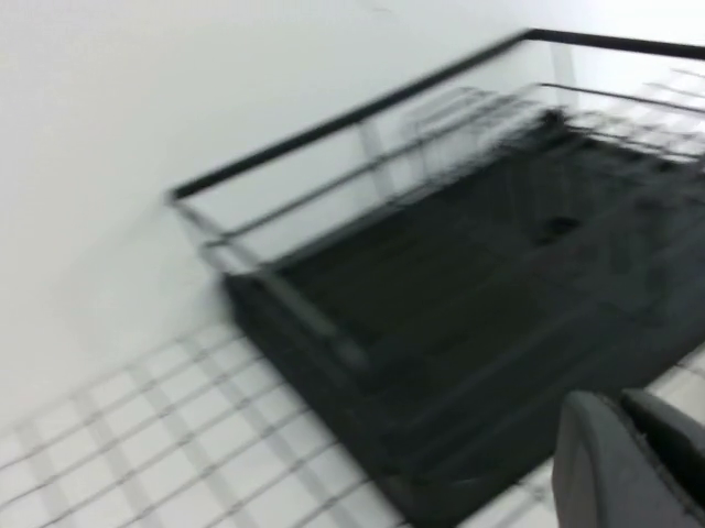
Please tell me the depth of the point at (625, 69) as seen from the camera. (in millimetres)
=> 724
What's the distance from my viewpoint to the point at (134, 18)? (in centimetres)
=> 48.0
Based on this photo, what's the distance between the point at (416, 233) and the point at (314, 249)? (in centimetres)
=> 9.9
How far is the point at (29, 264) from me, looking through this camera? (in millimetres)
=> 515
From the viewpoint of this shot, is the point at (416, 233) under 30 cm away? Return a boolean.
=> False
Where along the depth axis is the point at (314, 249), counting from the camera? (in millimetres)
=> 641
